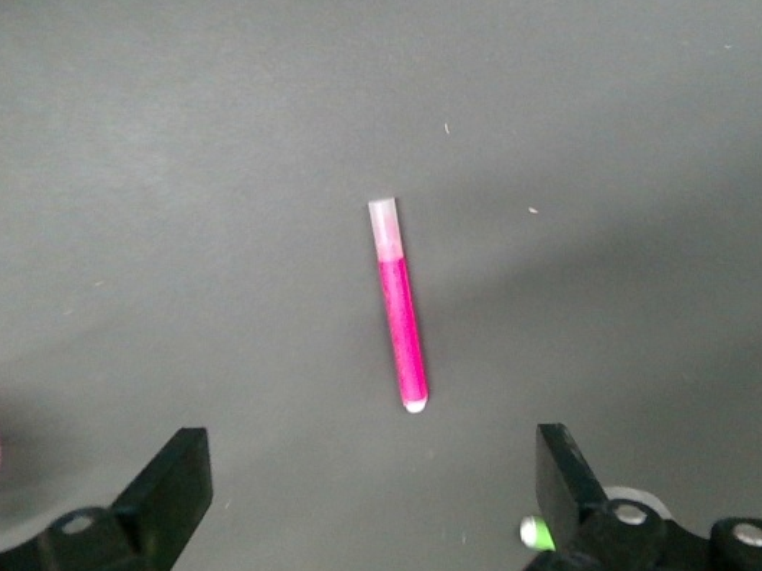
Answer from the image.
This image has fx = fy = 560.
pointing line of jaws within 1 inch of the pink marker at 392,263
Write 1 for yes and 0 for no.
0
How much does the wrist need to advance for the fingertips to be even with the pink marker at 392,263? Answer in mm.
176
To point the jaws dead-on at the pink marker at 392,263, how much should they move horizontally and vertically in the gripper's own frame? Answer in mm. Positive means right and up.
[-1, 40]
